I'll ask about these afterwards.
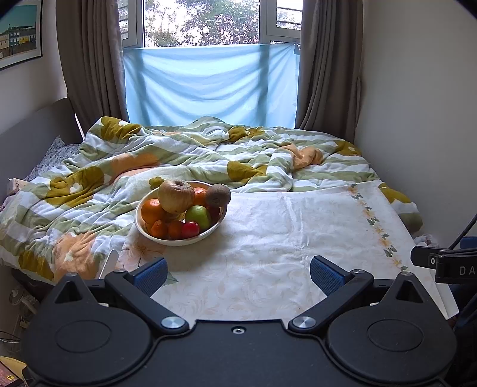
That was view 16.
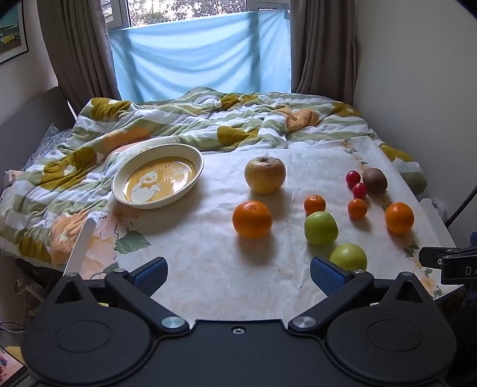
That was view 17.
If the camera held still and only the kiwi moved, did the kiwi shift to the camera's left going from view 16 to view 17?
no

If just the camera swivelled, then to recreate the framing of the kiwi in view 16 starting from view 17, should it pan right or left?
right

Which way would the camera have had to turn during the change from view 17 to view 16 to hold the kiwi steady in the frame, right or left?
left

